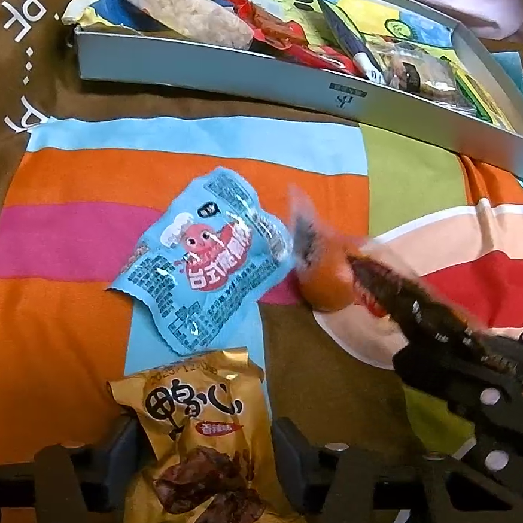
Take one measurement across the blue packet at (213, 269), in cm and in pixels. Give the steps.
Physical span ~ 5.7 cm
Edges: (161, 217), (248, 304)
Span in the image = sqrt((248 - 161)**2 + (304 - 217)**2) = 123 px
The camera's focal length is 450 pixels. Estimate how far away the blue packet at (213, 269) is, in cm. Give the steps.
Distance from the camera = focal length * physical span / span in the image = 450 * 5.7 / 123 = 20.9 cm
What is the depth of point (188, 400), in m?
0.155
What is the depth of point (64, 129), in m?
0.234
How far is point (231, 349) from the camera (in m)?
0.175
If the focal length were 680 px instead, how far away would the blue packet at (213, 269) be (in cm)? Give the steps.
Distance from the camera = focal length * physical span / span in the image = 680 * 5.7 / 123 = 31.5 cm
